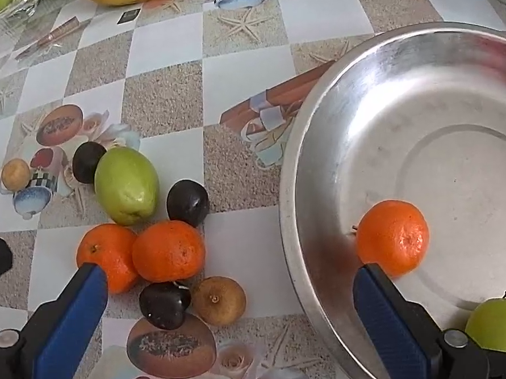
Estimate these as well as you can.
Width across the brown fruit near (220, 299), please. around 0.027 metres
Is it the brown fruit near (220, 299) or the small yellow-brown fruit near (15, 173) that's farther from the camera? the small yellow-brown fruit
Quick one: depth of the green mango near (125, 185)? around 0.189 metres
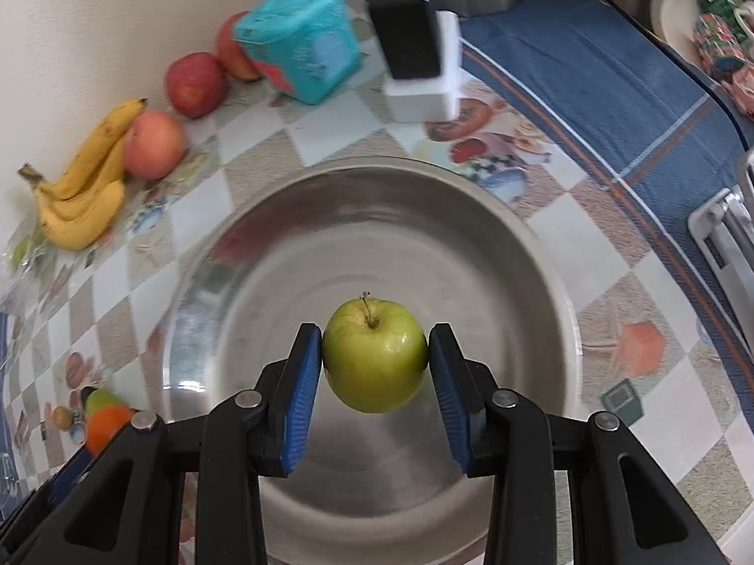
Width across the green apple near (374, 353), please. around 0.036 metres
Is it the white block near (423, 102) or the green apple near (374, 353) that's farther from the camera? the white block
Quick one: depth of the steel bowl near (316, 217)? around 0.224 metres
